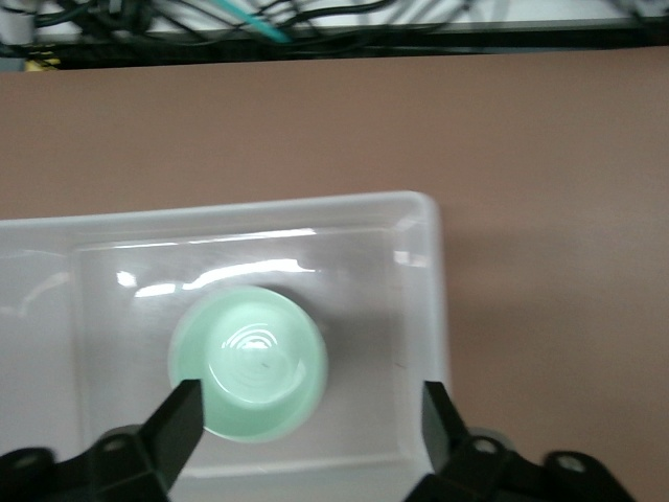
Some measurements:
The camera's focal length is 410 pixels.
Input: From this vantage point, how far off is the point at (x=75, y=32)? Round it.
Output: 38 cm.
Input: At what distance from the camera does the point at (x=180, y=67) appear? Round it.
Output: It's about 37 cm away.
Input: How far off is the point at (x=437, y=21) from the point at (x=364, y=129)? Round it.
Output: They're about 13 cm apart.
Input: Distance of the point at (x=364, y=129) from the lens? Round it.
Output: 37 cm.
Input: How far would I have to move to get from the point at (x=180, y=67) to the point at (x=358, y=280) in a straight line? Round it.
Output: Roughly 25 cm.
